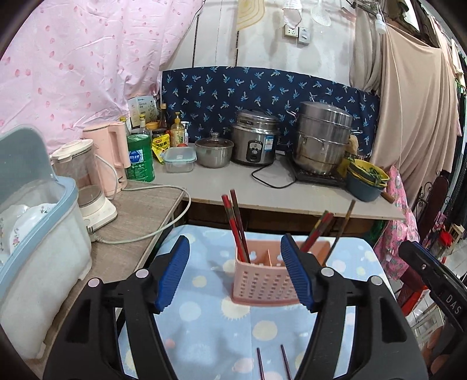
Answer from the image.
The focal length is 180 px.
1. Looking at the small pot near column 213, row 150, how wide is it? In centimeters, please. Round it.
17 cm
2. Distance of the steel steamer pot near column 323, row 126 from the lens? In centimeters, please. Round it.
66 cm
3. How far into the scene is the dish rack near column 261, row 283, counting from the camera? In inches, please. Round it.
11 in
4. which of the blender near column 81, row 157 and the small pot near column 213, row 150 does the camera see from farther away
the small pot
